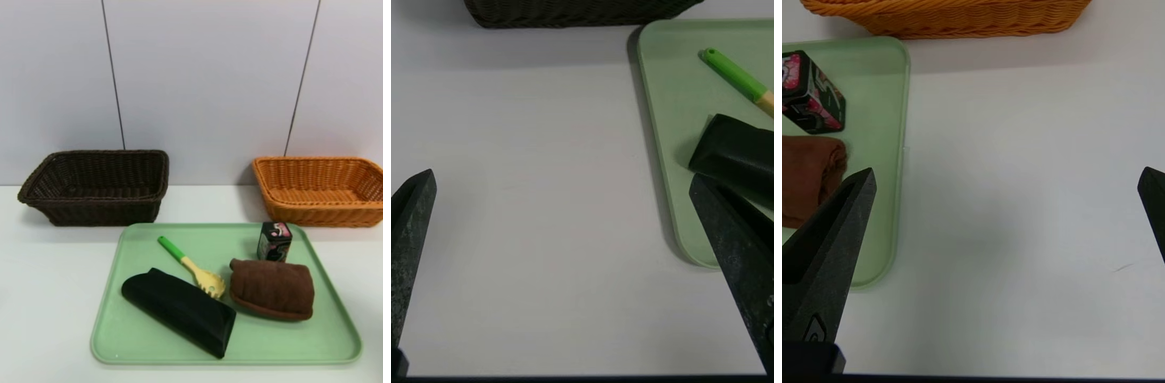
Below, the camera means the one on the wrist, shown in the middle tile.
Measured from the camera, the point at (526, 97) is 34.3 centimetres away.
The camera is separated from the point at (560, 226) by 31.4 centimetres.
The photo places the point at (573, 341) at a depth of 28.9 centimetres.
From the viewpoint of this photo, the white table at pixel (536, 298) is 29.2 centimetres away.
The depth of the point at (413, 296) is 26.9 centimetres.
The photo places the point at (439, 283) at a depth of 27.7 centimetres.
